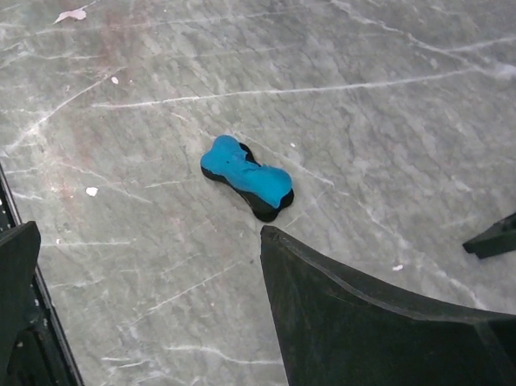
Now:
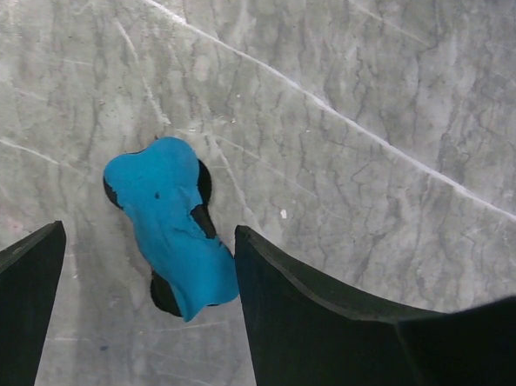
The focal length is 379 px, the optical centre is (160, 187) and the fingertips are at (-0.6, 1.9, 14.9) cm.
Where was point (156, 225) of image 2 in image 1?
[234, 174]
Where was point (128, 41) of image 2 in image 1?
[180, 117]
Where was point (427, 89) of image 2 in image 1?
[315, 58]
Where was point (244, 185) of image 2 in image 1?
[266, 143]
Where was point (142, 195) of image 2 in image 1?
[221, 164]
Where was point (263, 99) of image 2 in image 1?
[248, 105]
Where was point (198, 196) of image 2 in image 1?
[245, 152]
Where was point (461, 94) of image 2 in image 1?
[331, 51]
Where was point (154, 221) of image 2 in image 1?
[233, 172]
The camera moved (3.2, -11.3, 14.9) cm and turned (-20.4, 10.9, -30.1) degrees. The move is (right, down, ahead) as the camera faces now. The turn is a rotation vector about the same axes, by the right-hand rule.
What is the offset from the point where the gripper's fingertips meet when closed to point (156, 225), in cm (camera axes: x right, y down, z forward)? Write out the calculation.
Same point in image 1: (234, 174)
Lens distortion: small
Corrected for the turn = (234, 174) rotated by (20.4, -10.9, 30.1) degrees = (198, 62)
Disparity in y = 62 - 225 = -163 px
Pixels from centre = 62 - 187 = -125 px
Depth = (focal length * move down - pixels from centre * move ahead) / disparity = (379 * (-11.3) - (-125) * 14.9) / (-163) = (-4282.7 - (-1862.5)) / (-163) = -2420.2 / (-163) = 14.8 cm
Right of the camera = (x - centre x) * depth / focal length = (156 - 160) * 14.8 / 379 = -0.2 cm
Down from the camera = (y - centre y) * depth / focal length = (225 - 187) * 14.8 / 379 = 1.5 cm
Offset = (right, down, depth) - fingertips = (-0.2, 1.5, 14.8) - (-0.6, 1.9, 14.9) = (0.4, -0.4, -0.1) cm
Between the fingers? yes
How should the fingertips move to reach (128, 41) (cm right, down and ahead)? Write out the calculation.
Same point in image 1: (180, 117)
Lens distortion: small
Corrected for the turn = (180, 117) rotated by (20.4, -10.9, 30.1) degrees = (183, -29)
Disparity in y = -29 - 41 = -70 px
Pixels from centre = -29 - 187 = -216 px
Depth = (focal length * move down - pixels from centre * move ahead) / disparity = (379 * (-11.3) - (-216) * 14.9) / (-70) = (-4282.7 - (-3218.4)) / (-70) = -1064.3 / (-70) = 15.2 cm
Right of the camera = (x - centre x) * depth / focal length = (128 - 160) * 15.2 / 379 = -1.3 cm
Down from the camera = (y - centre y) * depth / focal length = (41 - 187) * 15.2 / 379 = -5.9 cm
Offset = (right, down, depth) - fingertips = (-1.3, -5.9, 15.2) - (-0.6, 1.9, 14.9) = (-0.7, -7.8, 0.3) cm
Between the fingers? no
